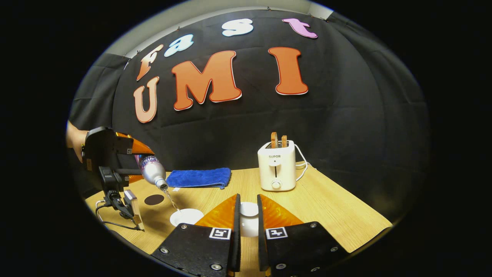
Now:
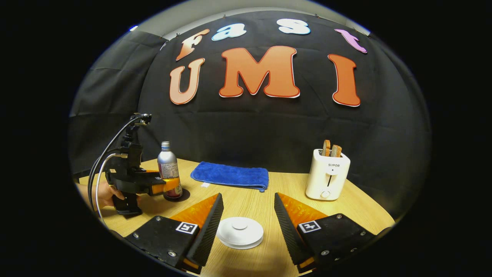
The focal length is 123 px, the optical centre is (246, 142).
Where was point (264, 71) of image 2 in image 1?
[208, 80]
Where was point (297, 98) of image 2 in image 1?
[240, 99]
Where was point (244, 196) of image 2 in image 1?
[206, 194]
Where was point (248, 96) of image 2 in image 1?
[197, 106]
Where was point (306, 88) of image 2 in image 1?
[248, 87]
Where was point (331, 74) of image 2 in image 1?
[273, 67]
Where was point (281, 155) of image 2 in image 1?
[239, 153]
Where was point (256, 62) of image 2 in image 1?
[200, 73]
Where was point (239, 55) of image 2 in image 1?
[186, 68]
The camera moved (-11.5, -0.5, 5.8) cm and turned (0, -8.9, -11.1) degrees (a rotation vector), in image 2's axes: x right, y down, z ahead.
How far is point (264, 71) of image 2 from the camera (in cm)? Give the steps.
Match in image 1: (208, 80)
Lens distortion: too large to triangulate
Depth by eye: about 45.0 cm
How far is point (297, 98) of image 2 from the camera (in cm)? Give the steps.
Match in image 1: (240, 99)
Lens distortion: too large to triangulate
Depth by eye: about 45.1 cm
